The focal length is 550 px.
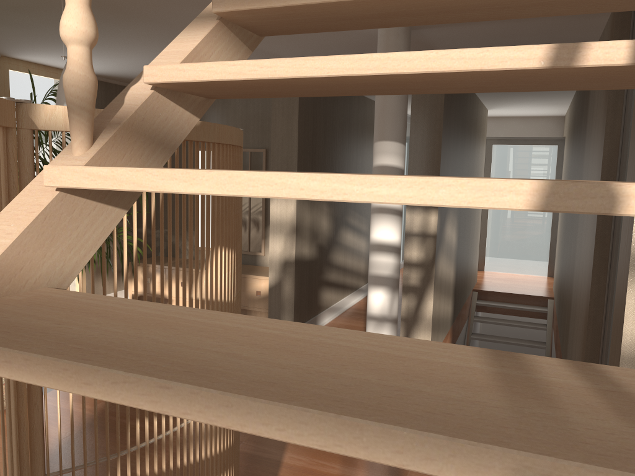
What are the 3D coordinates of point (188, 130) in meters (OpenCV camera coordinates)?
(-0.25, -0.21, 1.06)

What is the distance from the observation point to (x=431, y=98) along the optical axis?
13.7 ft

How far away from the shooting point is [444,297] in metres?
4.95

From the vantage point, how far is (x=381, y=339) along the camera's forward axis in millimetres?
574

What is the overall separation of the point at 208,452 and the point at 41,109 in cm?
99

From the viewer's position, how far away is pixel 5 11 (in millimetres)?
3234

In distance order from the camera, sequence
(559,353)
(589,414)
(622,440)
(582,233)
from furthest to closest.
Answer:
(559,353) > (582,233) > (589,414) > (622,440)

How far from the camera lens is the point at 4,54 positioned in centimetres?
456

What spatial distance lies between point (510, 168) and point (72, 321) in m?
8.55

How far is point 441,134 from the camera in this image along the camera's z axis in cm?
419

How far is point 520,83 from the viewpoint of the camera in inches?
32.2

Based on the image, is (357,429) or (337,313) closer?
(357,429)

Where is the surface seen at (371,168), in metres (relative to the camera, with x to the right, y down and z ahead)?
(0.66, -0.84, 6.72)

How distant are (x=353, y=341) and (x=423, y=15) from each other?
2.51 ft

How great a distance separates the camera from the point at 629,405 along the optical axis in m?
0.43

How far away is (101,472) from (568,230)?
438cm

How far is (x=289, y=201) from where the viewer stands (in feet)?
15.5

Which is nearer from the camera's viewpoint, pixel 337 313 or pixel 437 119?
pixel 437 119

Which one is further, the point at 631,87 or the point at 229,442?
the point at 229,442

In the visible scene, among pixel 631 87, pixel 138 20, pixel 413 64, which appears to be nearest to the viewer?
pixel 413 64

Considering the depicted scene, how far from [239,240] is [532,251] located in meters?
7.62

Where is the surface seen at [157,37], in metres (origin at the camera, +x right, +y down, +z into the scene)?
(-1.10, -1.38, 3.79)

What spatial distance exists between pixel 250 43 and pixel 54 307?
81 centimetres
